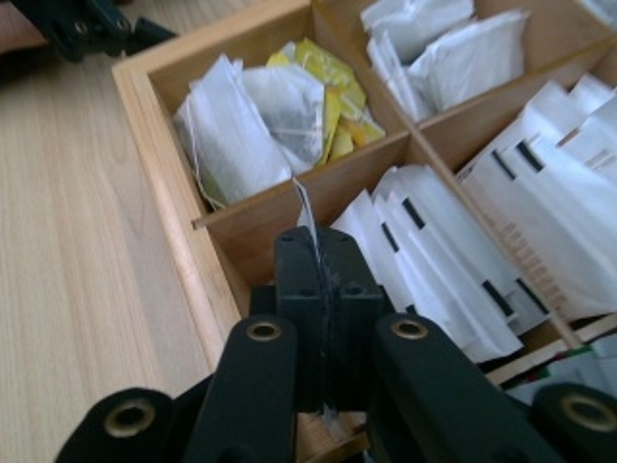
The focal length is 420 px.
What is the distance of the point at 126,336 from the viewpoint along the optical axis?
0.18m

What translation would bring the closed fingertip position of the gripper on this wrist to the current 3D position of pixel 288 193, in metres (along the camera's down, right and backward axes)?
(-0.020, -0.006, -0.012)

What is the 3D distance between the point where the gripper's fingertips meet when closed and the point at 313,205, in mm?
27

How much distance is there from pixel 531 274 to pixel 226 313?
8.0 cm

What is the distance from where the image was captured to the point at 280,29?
0.513ft

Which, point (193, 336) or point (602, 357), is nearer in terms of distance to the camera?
point (602, 357)

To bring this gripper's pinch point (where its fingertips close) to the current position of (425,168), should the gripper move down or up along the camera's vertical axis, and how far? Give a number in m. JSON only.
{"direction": "up", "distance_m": 0.026}

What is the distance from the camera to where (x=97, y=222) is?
0.21 meters

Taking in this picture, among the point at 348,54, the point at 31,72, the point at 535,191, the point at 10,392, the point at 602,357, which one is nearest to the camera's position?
the point at 602,357

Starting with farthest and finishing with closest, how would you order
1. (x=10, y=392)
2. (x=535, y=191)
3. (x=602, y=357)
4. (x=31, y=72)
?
(x=31, y=72), (x=10, y=392), (x=535, y=191), (x=602, y=357)

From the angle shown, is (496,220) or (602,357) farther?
(496,220)

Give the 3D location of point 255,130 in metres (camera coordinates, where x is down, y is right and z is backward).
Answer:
(-0.034, -0.018, -0.138)

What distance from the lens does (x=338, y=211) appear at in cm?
14.1

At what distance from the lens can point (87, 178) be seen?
0.22m

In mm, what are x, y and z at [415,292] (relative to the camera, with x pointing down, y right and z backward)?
(17, 29, -118)

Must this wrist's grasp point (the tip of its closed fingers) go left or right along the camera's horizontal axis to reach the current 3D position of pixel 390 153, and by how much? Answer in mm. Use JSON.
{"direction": "right", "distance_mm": 24}

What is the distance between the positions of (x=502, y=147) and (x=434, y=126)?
0.02 m

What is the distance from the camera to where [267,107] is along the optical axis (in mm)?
148

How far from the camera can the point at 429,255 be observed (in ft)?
0.39

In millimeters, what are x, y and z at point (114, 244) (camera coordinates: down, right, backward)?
(6, -97, -203)

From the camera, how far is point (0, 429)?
17.0cm

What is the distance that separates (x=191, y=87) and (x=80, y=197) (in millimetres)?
105

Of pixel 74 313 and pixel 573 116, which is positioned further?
pixel 74 313

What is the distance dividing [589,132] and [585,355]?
0.223ft

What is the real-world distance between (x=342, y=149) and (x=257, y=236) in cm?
4.2

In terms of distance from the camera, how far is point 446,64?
152 millimetres
